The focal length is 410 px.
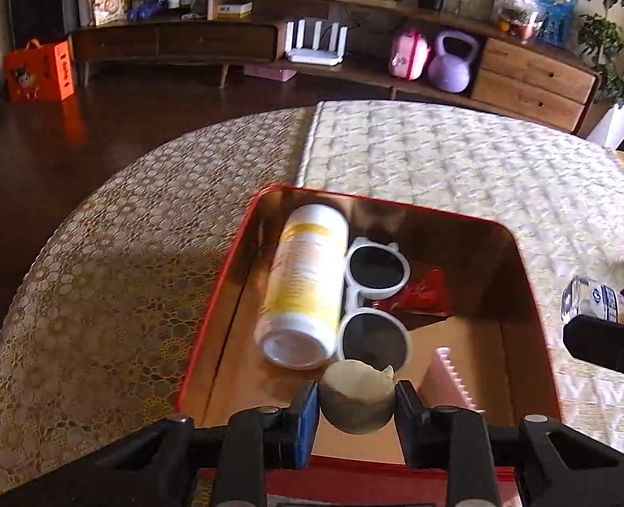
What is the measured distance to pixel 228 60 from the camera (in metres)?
1.644

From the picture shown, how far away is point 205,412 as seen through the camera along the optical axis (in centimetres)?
21.0

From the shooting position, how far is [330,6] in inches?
61.03

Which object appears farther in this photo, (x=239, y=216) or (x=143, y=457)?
(x=239, y=216)

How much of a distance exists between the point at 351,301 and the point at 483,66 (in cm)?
155.5

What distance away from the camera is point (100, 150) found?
1.366 m

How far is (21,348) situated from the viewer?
9.44 inches

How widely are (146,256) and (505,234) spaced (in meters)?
0.272

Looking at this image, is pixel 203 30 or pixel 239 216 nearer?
pixel 239 216

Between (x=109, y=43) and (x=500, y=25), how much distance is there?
70.26 inches

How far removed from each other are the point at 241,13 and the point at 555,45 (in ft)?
4.618

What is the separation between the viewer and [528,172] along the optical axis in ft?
1.504

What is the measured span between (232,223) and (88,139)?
4.713ft

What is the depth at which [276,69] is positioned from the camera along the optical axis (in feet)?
5.867

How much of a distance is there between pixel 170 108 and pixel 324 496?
172.7 centimetres

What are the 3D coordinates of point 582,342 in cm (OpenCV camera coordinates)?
(9.8, 3.1, 12.4)

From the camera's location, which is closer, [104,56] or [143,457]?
[143,457]

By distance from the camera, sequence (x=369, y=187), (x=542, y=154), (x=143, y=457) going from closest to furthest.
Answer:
(x=143, y=457) < (x=369, y=187) < (x=542, y=154)

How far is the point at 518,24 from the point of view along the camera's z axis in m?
1.358

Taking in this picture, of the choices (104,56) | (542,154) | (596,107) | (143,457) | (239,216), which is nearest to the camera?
(143,457)

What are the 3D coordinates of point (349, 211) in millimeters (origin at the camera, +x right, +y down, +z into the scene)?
(26, -29, 284)

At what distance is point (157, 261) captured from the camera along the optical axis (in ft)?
1.016

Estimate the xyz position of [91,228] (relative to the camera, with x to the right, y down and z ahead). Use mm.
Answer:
(-201, -26, 333)
